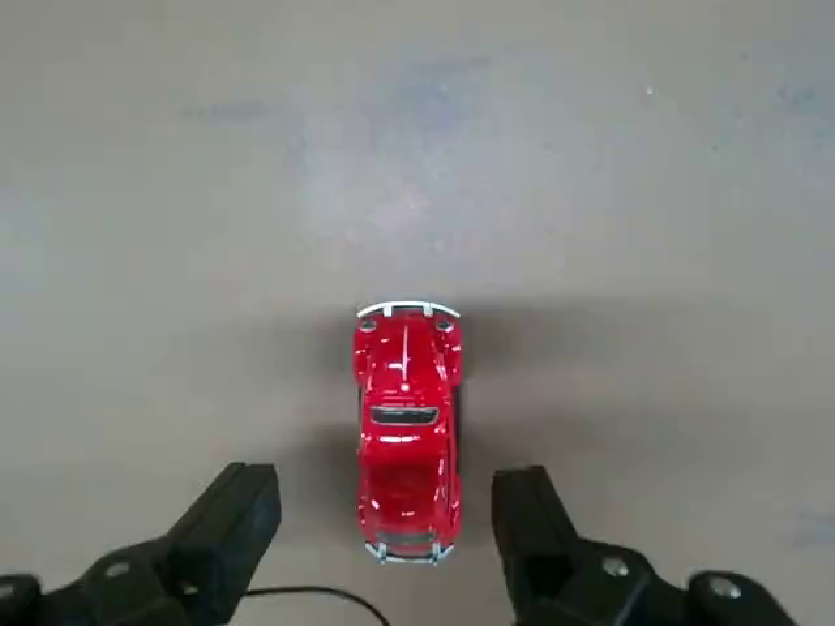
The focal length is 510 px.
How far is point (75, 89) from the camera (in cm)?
21.8
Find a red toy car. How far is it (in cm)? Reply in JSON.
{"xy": [407, 342], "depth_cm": 19.9}
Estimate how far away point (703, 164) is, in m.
0.211
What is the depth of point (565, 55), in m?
0.208
